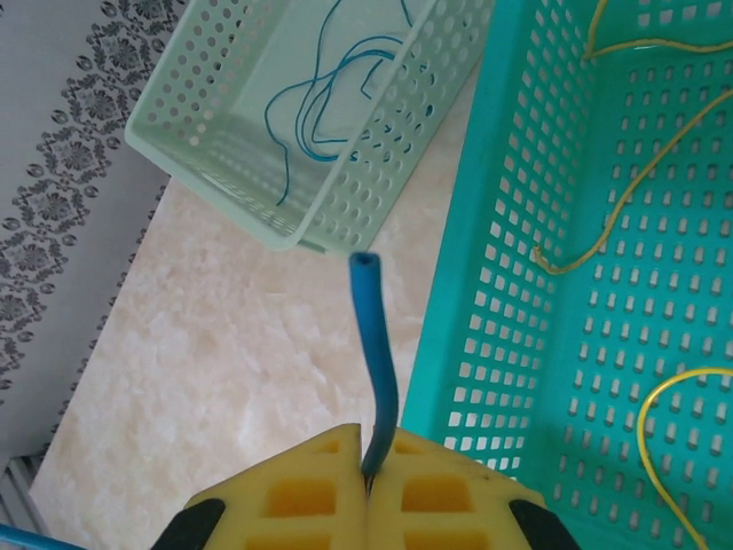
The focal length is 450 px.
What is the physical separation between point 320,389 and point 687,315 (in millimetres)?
234

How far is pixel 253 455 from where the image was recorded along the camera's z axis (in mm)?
351

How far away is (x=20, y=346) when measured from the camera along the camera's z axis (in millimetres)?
499

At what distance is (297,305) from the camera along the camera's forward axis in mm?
362

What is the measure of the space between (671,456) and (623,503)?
3.3cm

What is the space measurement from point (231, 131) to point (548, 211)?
33.8 centimetres

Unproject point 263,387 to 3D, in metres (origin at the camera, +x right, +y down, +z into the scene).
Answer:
(-0.082, 0.087, 0.361)

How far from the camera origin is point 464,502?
2.67 inches

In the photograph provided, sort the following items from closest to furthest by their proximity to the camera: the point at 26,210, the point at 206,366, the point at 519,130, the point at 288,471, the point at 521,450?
the point at 288,471 → the point at 519,130 → the point at 521,450 → the point at 206,366 → the point at 26,210

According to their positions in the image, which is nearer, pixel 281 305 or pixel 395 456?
pixel 395 456

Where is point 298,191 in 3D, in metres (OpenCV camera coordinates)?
(-0.058, -0.075, 0.385)

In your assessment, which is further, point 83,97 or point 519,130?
point 83,97

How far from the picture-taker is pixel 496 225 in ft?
0.676

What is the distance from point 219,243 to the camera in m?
0.428

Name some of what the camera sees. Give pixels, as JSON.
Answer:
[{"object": "blue cable", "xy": [376, 332]}]

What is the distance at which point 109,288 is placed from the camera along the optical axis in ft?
1.812

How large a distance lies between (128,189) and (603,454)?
538mm

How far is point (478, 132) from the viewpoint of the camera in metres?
0.194
